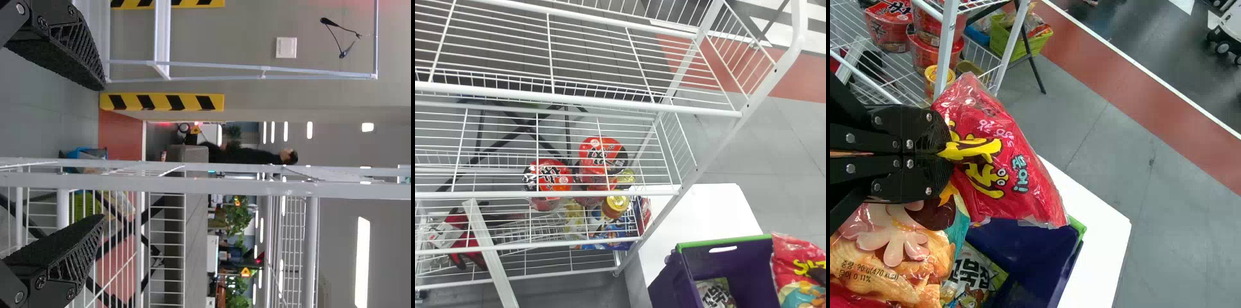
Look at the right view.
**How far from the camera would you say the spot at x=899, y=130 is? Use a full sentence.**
The depth of the spot at x=899, y=130 is 6.1 inches.

